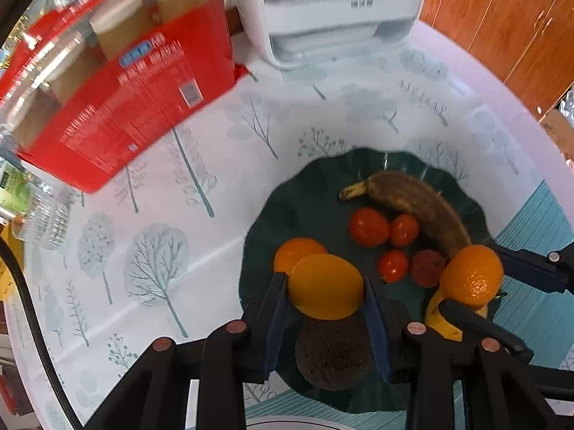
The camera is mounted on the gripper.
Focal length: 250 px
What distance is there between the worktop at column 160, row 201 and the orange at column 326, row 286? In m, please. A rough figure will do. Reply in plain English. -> The Euclidean distance from the worktop at column 160, row 201 to the orange at column 326, row 286 measures 0.24 m.
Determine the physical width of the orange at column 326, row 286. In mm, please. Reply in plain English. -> The real width of the orange at column 326, row 286 is roughly 35 mm.
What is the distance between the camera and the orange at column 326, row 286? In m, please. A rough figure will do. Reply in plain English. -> Measured from the camera, the orange at column 326, row 286 is 0.11 m away.
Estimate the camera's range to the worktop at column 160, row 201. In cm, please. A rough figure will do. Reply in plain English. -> Seen from the camera, the worktop at column 160, row 201 lies at a depth of 25 cm.
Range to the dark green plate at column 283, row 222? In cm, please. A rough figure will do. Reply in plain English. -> In camera coordinates, the dark green plate at column 283, row 222 has a depth of 22 cm.
